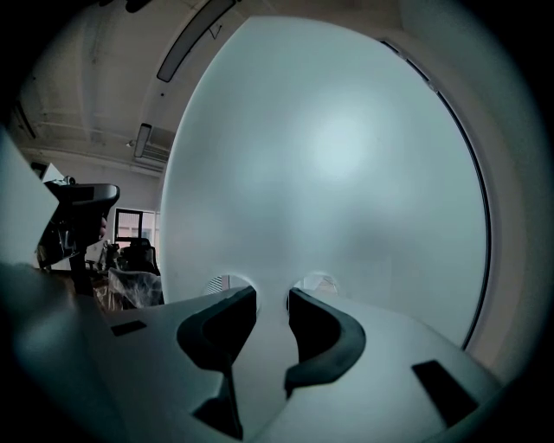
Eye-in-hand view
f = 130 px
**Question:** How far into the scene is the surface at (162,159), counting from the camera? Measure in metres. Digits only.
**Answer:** 2.66

